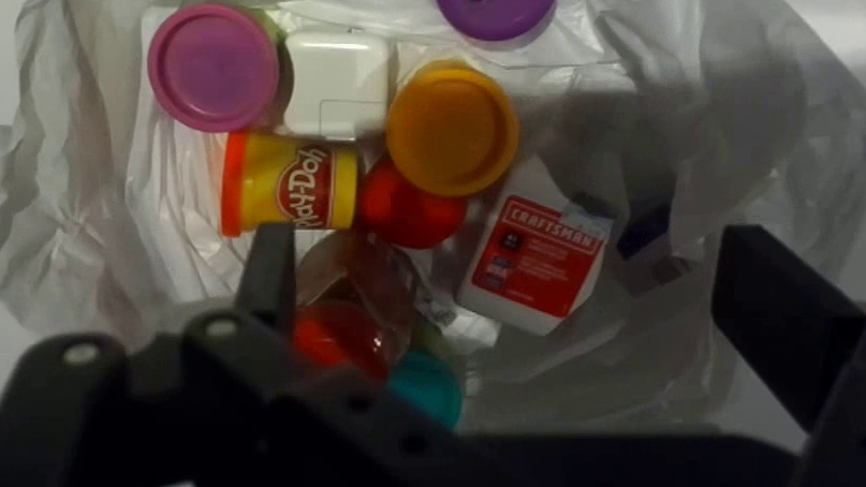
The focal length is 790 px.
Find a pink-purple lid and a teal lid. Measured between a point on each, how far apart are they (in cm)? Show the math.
Pink-purple lid: pixel (210, 56), depth: about 30.5 cm
Teal lid: pixel (425, 383), depth: about 32.1 cm
Difference across the image: about 15.6 cm
Depth difference = 32.1 - 30.5 = 1.6 cm
Distance = sqrt(difference across the image^2 + depth difference^2) = sqrt(15.6^2 + 1.6^2) = 15.7 cm
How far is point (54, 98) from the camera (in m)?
0.280
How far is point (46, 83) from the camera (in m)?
0.276
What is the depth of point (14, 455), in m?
0.089
